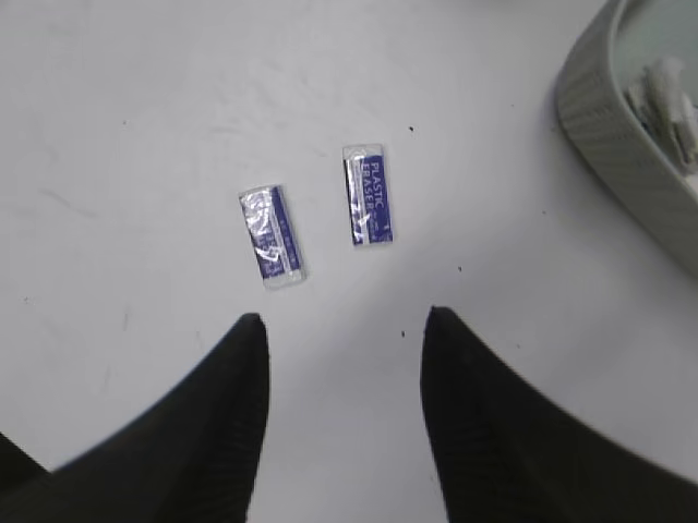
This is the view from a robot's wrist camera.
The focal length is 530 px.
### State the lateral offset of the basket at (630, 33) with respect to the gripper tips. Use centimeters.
13.9 right

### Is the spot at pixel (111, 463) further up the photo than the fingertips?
nope

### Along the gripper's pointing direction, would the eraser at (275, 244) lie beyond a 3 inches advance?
yep

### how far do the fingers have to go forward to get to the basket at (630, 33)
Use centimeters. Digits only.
17.0

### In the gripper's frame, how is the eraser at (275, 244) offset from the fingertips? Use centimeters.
3.2 left, then 3.7 down, then 13.9 forward

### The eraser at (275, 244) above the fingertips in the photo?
yep

